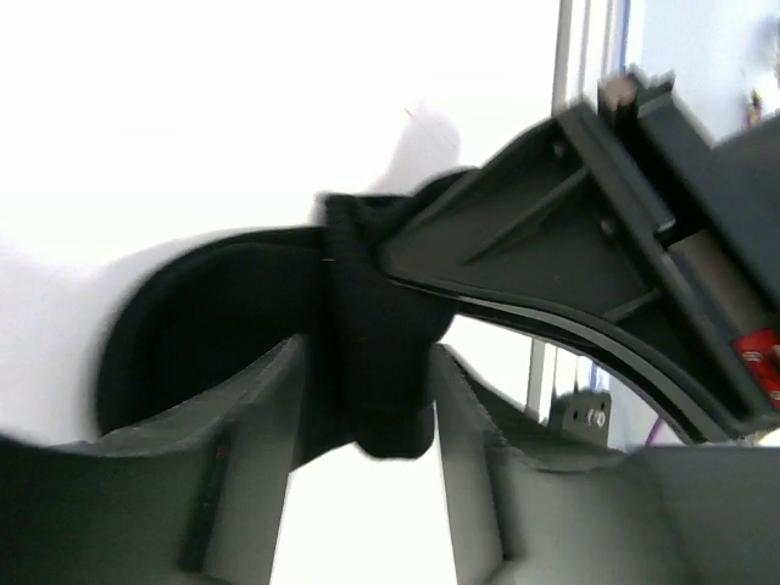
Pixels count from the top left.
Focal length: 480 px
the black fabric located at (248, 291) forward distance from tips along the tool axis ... 19 mm
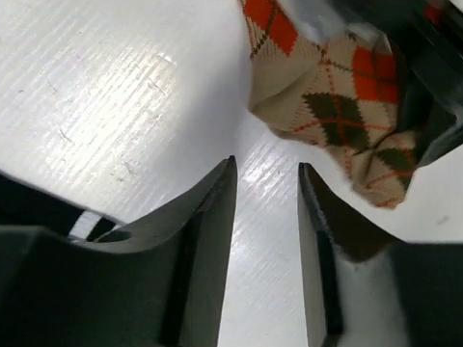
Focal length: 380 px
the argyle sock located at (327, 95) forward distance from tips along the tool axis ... 75 mm
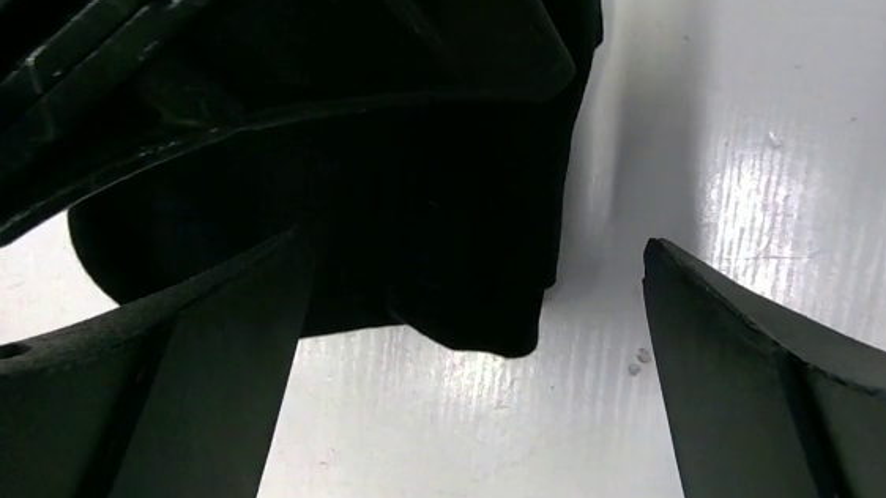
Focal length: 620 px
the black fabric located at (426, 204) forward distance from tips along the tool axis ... 30 mm
